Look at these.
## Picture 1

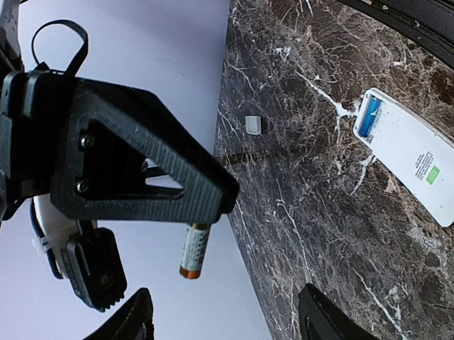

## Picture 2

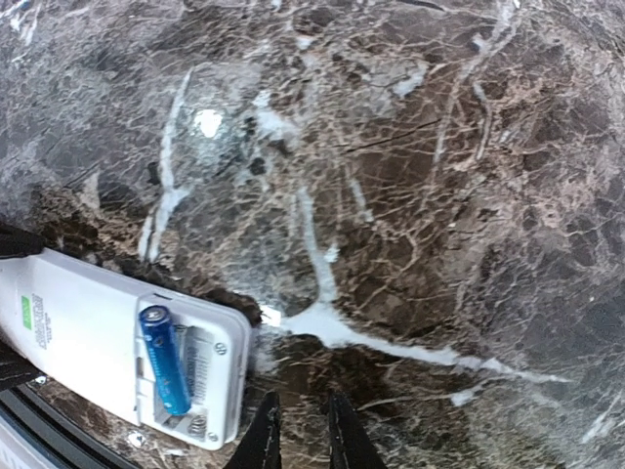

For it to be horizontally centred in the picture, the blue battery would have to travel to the right.
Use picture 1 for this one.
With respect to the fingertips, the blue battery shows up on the right side of the frame.
